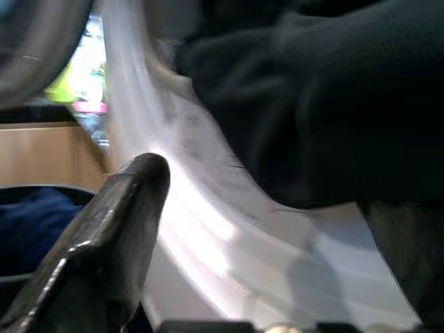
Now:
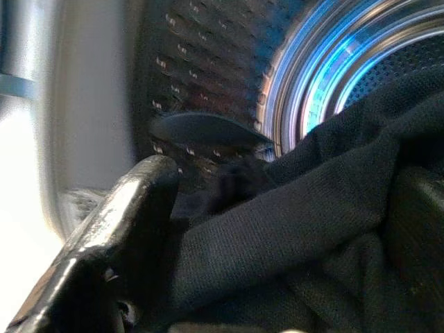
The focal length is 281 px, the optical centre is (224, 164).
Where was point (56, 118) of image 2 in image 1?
out of view
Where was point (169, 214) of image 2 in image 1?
on the gripper
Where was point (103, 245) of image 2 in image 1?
on the gripper
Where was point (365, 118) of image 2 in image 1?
on the gripper
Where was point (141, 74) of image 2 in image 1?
out of view
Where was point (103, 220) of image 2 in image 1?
on the gripper
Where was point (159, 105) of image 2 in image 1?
out of view
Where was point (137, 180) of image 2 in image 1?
on the gripper
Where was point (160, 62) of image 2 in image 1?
out of view
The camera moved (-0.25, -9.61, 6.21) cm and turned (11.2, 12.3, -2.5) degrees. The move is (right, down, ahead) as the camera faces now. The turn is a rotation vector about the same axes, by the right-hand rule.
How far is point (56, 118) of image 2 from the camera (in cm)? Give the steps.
In image 1: out of view, so can't triangulate
Estimated depth ≈ 21.5 cm
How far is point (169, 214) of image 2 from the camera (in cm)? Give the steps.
In image 1: it moves with the camera, so can't triangulate
Estimated depth ≈ 8.5 cm
